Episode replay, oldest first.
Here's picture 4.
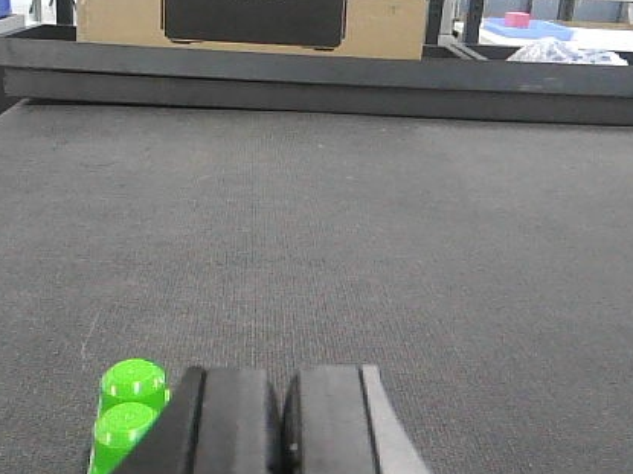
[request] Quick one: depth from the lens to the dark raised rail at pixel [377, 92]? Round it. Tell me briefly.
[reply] Roughly 99 centimetres from the viewpoint.
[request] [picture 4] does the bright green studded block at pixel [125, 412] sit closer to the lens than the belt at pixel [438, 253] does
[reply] yes
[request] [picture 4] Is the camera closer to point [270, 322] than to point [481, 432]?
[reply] no
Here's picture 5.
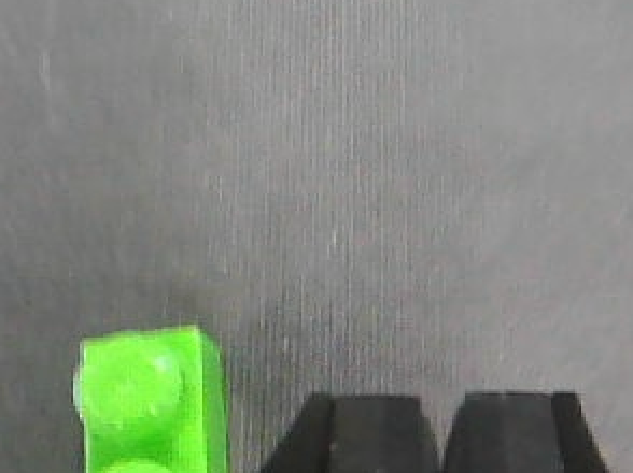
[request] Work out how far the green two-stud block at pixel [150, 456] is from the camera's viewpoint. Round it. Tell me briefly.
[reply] It's 28 centimetres away.
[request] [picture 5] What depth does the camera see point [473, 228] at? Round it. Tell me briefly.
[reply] Depth: 32 centimetres.
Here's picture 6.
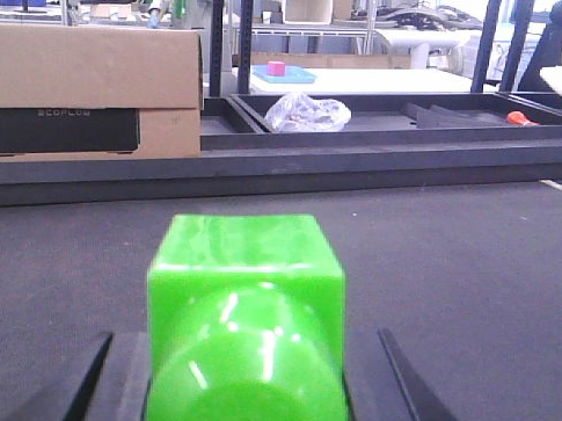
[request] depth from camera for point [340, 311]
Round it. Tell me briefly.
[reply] Maybe 10 centimetres.
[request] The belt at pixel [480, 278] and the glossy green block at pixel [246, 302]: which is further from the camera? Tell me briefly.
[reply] I think the belt.
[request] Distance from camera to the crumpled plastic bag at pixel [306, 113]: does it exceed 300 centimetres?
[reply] no
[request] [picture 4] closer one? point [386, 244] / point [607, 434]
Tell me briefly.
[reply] Point [607, 434] is closest.
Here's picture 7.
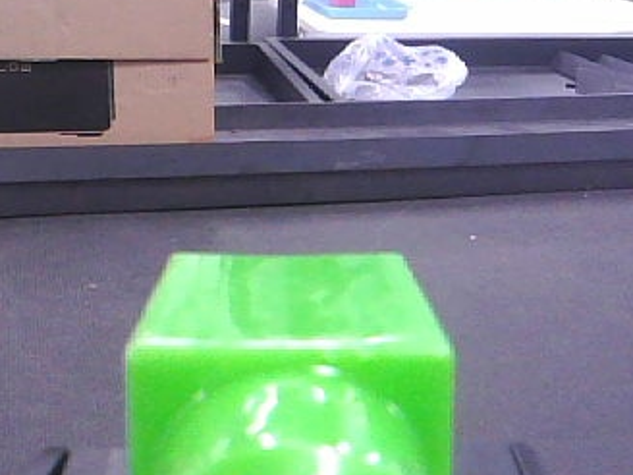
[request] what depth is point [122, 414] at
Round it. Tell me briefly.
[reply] It's roughly 63 centimetres from the lens.
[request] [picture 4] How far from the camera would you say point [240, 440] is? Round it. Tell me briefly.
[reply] About 9 centimetres from the camera.
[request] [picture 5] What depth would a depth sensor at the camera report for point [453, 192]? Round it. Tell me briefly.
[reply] Maybe 32 centimetres.
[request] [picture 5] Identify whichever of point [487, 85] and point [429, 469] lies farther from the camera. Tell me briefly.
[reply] Point [487, 85] is further away.
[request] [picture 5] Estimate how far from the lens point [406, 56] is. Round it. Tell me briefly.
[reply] 34 centimetres, roughly.
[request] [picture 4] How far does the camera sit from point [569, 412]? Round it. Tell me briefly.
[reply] About 40 centimetres from the camera.
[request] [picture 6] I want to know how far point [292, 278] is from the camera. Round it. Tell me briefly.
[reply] Maybe 10 centimetres.
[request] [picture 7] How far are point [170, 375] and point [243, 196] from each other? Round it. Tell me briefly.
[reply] 92 centimetres
